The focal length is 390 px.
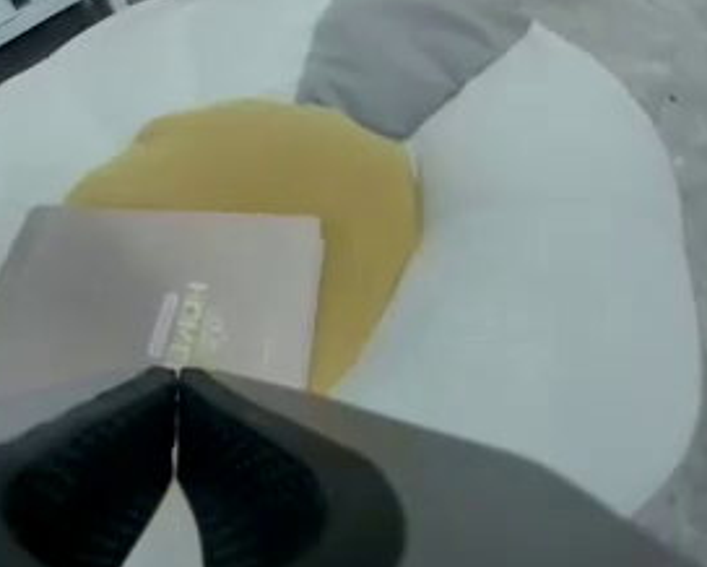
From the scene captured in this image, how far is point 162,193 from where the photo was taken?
0.33 meters

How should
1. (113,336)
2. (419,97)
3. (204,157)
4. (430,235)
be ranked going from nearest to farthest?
(113,336) → (430,235) → (204,157) → (419,97)

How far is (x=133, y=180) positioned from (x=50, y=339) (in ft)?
0.59

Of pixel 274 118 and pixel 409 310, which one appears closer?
pixel 409 310

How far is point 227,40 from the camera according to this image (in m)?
0.48

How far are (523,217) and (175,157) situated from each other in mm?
303

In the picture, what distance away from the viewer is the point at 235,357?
0.24 meters

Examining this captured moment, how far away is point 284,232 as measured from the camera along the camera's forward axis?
0.886ft

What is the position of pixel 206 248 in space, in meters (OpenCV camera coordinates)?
(-0.099, -0.022, 0.262)

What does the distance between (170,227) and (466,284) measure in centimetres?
20.7

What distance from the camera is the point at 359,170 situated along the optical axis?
0.34 meters

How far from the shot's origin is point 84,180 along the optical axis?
0.36 m

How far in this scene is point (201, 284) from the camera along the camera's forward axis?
0.829 feet

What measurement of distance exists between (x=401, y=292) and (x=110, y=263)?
20.8cm

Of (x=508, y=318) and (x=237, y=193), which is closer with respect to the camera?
(x=508, y=318)

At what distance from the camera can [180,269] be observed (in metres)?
0.26

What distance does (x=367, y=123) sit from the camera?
40.5cm

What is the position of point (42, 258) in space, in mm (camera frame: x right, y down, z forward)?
(-246, -9, 257)

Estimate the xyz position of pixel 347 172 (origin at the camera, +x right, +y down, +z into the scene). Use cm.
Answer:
(-0.2, -9.0, 33.3)

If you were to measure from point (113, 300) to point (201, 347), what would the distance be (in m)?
0.08

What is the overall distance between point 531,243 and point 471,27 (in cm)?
29.6

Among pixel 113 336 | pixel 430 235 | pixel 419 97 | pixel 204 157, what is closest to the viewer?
pixel 113 336

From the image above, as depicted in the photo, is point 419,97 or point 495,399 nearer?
point 495,399
